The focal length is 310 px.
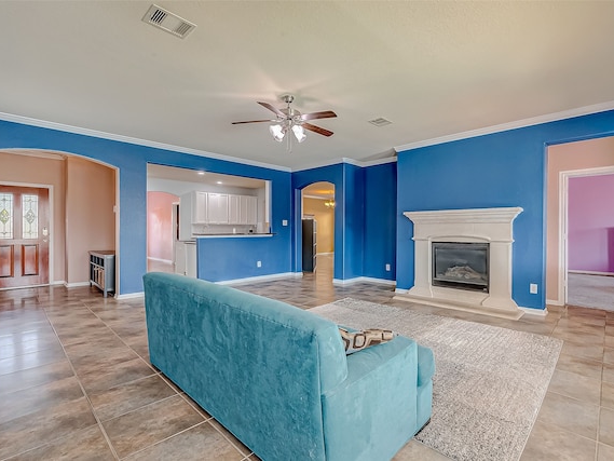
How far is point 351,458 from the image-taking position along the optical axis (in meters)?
1.29

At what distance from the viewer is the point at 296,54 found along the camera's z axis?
2.64m

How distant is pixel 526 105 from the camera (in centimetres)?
380

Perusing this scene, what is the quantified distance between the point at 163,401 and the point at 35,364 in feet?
4.88

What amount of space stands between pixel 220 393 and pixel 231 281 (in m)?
5.09

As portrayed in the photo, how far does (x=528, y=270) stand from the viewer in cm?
441

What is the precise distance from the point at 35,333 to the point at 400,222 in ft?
18.3

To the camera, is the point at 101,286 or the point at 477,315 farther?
the point at 101,286

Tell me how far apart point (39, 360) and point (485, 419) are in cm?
364

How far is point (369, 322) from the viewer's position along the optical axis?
398 centimetres

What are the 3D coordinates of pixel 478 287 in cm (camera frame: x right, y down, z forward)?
(264, 88, 478)

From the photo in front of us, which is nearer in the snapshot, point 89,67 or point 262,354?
point 262,354

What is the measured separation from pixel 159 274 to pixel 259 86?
2134 millimetres

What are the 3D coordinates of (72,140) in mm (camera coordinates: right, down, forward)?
(-3537, -1351, 4560)

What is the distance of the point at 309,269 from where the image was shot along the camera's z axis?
899 centimetres

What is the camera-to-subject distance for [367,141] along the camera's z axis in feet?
17.7

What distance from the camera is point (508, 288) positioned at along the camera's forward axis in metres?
4.49

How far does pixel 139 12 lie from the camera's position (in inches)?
83.4

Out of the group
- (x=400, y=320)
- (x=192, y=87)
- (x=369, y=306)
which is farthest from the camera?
(x=369, y=306)

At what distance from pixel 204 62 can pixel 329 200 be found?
10515 mm

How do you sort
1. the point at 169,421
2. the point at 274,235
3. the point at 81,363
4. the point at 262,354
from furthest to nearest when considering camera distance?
the point at 274,235 → the point at 81,363 → the point at 169,421 → the point at 262,354

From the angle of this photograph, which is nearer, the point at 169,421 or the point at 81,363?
the point at 169,421

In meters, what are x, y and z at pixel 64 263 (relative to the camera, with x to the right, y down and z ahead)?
(-5.20, 0.72, 6.46)
